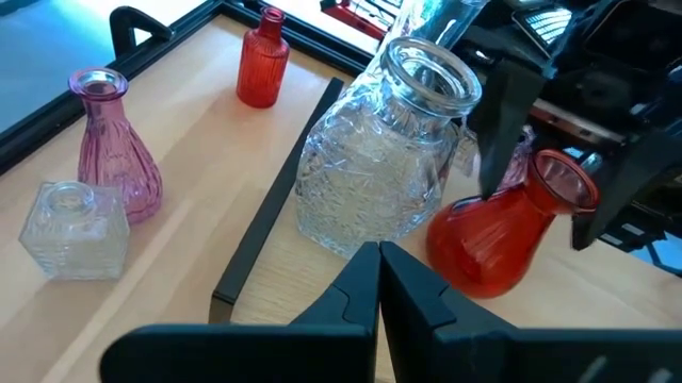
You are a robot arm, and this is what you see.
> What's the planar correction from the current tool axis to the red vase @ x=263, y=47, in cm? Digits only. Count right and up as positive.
-11.3, 8.3
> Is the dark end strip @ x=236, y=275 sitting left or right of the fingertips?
left
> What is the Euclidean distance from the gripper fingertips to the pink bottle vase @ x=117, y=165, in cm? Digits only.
27.0
